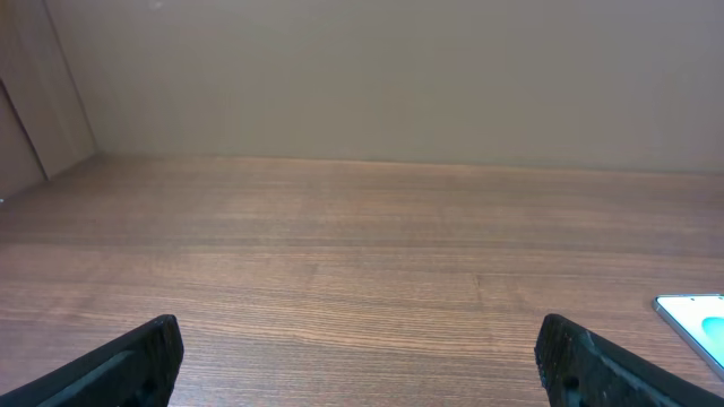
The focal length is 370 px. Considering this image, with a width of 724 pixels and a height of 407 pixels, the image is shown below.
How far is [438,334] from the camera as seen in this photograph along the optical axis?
1.023 ft

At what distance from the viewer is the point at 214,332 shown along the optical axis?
0.313m

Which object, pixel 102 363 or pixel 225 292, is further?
pixel 225 292

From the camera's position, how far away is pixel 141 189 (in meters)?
0.548

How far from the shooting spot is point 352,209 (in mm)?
496

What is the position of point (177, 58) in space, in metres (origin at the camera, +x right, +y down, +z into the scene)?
(-0.298, -0.235, 0.585)

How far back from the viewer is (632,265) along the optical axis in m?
0.392

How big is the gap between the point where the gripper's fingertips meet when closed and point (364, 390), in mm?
201

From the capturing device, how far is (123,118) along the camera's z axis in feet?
2.113

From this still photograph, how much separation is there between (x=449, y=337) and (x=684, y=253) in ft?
1.020

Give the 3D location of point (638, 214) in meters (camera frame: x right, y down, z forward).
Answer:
(0.368, 0.013, 0.484)

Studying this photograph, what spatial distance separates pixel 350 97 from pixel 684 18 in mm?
481

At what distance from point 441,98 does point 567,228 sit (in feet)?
0.879

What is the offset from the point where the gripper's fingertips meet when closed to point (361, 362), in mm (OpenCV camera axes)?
(0, 91, 193)

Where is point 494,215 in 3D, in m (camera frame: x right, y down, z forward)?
(0.174, 0.014, 0.481)

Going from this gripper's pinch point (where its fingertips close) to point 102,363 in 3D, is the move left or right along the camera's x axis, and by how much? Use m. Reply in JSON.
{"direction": "left", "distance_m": 0.047}

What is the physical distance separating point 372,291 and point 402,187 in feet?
0.758

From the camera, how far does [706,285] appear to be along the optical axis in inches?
14.34

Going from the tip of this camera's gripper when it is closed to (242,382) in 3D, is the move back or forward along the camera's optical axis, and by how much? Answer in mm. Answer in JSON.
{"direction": "forward", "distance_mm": 177}

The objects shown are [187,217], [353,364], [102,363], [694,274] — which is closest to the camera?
[102,363]

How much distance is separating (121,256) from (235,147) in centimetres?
29.5

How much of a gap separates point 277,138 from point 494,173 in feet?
1.214

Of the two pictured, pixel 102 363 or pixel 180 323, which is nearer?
pixel 102 363

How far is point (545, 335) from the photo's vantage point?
0.093 meters

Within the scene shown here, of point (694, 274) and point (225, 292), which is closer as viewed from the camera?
point (225, 292)

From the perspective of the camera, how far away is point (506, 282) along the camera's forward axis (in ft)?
1.211

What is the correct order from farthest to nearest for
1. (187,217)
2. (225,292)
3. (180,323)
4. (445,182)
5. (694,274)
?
(445,182) > (187,217) > (694,274) > (225,292) > (180,323)
